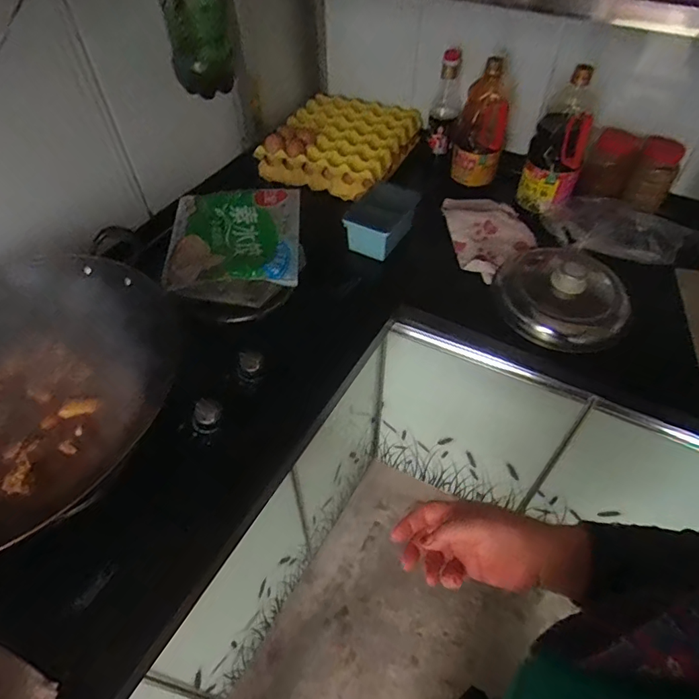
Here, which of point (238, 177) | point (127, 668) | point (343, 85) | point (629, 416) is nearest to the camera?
point (127, 668)

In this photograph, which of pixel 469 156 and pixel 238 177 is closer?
pixel 469 156

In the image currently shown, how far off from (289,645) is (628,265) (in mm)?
1179

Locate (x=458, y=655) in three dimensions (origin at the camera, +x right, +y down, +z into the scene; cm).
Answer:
(27.7, 77.6, 122.7)

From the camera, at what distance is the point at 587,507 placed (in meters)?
1.09

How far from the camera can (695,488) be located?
2.952 ft

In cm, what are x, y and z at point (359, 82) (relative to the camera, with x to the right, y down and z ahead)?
(2.5, -69.2, 125.4)

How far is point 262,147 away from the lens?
3.601 feet

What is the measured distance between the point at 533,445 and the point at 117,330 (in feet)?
2.82

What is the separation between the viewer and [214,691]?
0.95 metres

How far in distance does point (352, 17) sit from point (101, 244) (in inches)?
32.31

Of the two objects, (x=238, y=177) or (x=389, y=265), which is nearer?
(x=389, y=265)

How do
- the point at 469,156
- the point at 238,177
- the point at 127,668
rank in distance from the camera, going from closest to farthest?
the point at 127,668 → the point at 469,156 → the point at 238,177

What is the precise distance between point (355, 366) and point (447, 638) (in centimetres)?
77.9

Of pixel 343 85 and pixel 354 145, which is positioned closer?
pixel 354 145

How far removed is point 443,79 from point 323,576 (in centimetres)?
128.3

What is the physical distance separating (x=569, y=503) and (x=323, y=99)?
1.15 metres

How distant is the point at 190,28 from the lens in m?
0.77

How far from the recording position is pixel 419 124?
117.9 cm

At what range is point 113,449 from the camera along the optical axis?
54.4 centimetres

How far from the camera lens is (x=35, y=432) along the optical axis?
1.914ft

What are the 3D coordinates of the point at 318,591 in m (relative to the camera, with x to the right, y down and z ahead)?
(-0.084, 0.660, 1.322)

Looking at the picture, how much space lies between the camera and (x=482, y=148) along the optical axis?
3.561ft
